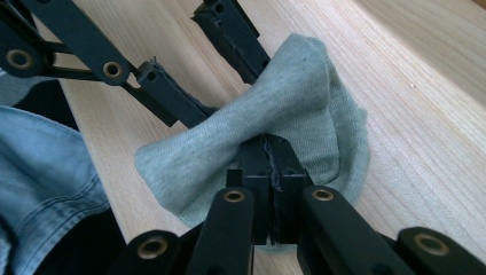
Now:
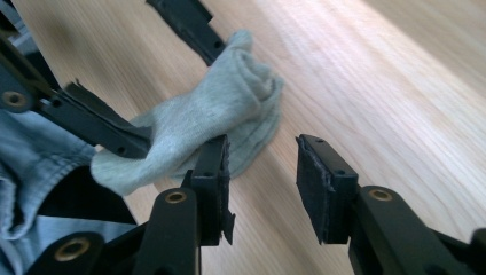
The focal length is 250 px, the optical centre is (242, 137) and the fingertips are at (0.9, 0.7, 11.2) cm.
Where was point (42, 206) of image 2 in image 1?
[39, 271]
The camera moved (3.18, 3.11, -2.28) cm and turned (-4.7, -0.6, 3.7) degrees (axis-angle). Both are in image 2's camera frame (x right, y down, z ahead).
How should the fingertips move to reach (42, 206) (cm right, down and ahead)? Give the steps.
Same point in image 1: (39, 271)
Lens distortion: small
Without the rotation = (39, 271) rotated by (4.7, 0.6, -3.7) degrees = (59, 257)
Shift in y = 257 - 206 = 51 px
Pixels from centre = 257 - 137 = 120 px
Depth = (focal length · move down - pixels from centre · move ahead) / shift = (250 · 3.11 - 120 · (-2.28)) / 51 = (777.5 - (-273.6)) / 51 = 1051.1 / 51 = 20.6 cm
Right of the camera ≈ -16.6 cm
Down from the camera ≈ 5.8 cm
Offset = (right, down, depth) - fingertips = (-16.6, 5.8, 20.6) - (0.9, 0.7, 11.2) = (-17.5, 5.1, 9.4) cm
If I closed now, would that point be between the fingertips? no
